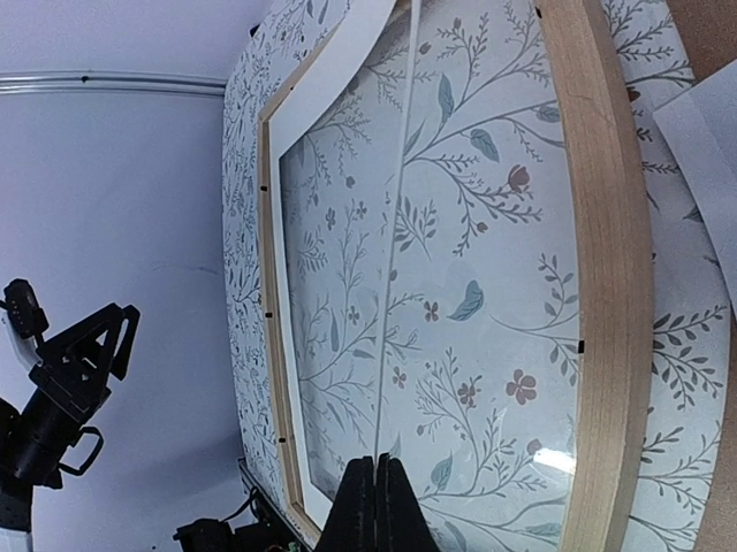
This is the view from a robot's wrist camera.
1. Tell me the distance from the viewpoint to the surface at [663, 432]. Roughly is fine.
11 cm
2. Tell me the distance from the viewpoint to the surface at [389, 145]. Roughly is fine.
24 cm
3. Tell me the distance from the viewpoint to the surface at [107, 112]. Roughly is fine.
57 cm
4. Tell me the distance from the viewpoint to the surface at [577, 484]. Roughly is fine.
11 cm
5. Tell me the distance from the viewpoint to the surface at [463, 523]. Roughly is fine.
19 cm
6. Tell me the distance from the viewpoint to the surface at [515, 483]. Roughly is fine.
16 cm
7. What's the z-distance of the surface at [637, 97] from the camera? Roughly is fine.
11 cm
